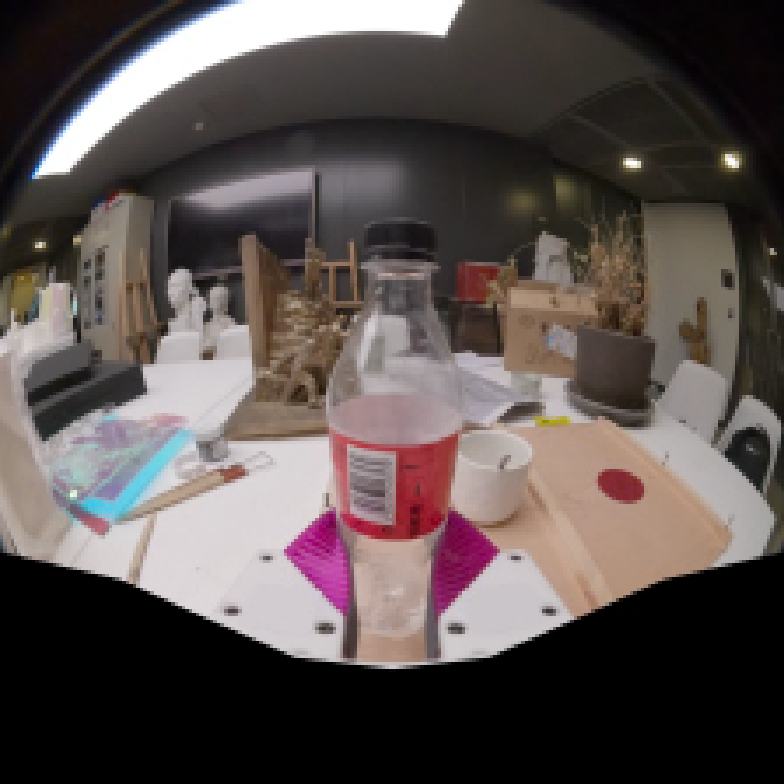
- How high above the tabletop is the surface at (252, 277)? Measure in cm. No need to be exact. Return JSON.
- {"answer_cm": 29}
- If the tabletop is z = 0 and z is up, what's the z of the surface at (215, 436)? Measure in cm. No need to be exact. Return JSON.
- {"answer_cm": 4}
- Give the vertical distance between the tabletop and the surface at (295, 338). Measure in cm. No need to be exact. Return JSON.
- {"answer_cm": 15}
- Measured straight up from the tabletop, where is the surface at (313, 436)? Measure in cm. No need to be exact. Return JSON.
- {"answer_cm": 0}
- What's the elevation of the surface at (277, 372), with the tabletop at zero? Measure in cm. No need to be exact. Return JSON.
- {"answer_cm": 9}
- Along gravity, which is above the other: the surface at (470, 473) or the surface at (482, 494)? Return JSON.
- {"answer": "surface at (470, 473)"}
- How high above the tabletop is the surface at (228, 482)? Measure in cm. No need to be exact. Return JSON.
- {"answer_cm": 0}
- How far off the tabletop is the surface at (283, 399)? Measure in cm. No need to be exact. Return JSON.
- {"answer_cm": 4}
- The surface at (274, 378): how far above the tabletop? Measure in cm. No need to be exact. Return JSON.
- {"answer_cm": 8}
